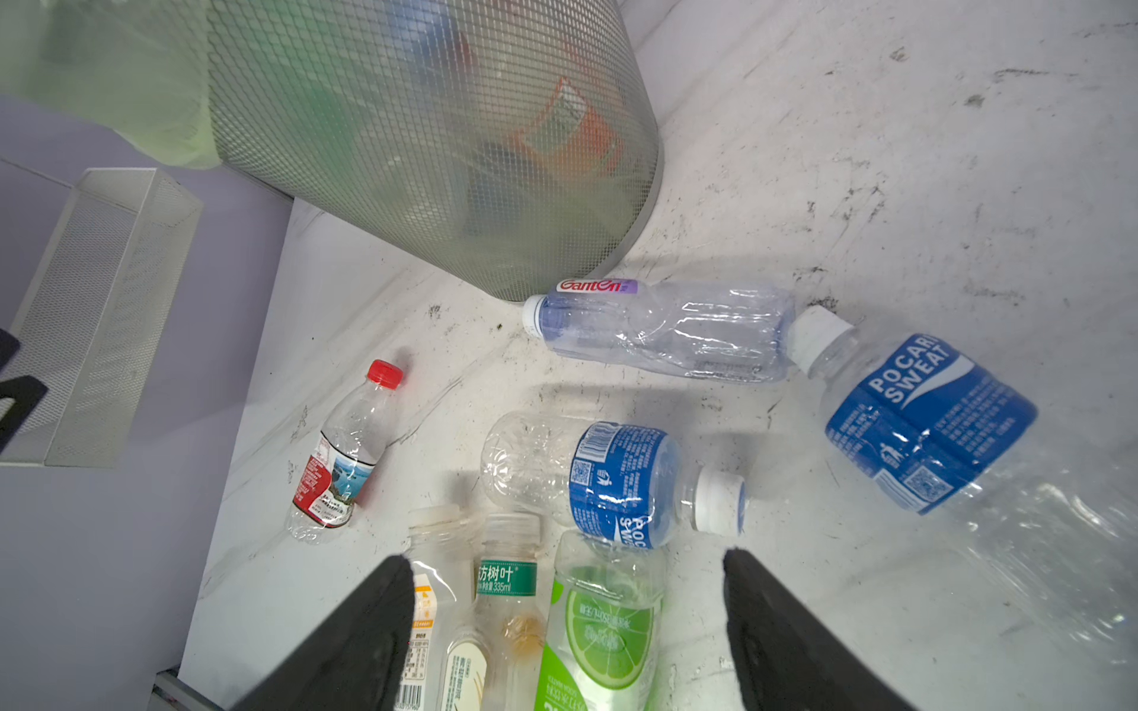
Check the length of the blue-labelled bottle at <610, 477>. Tell me briefly.
That's around 16.0 centimetres.
What distance separates the blue-labelled bottle at <610, 477> from the camera? Tell me briefly.
Estimated at 21.6 centimetres.
